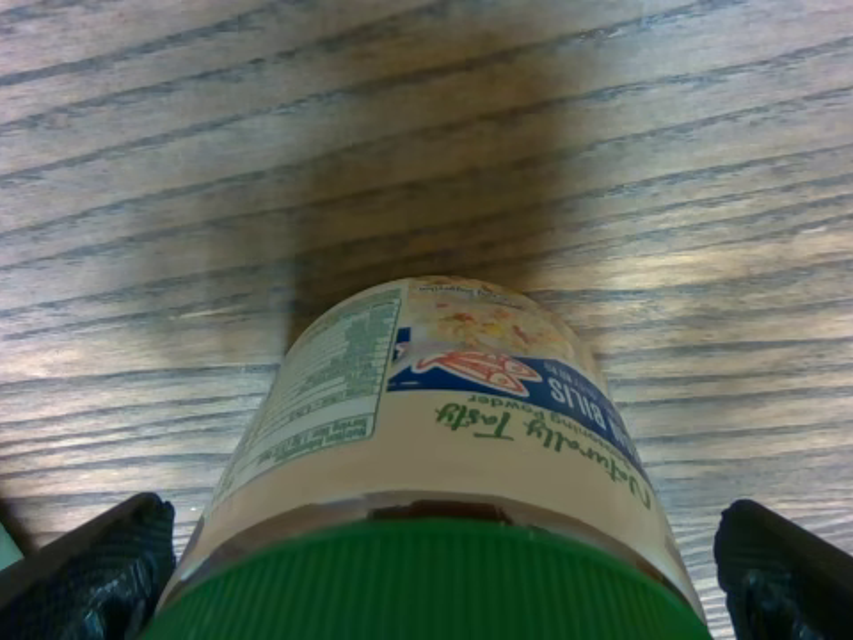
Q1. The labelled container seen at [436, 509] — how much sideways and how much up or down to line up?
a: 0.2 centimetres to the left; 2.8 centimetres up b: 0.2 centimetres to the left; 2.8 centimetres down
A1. a: 0.2 centimetres to the left; 2.8 centimetres up

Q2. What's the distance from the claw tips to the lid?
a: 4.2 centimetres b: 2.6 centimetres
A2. a: 4.2 centimetres

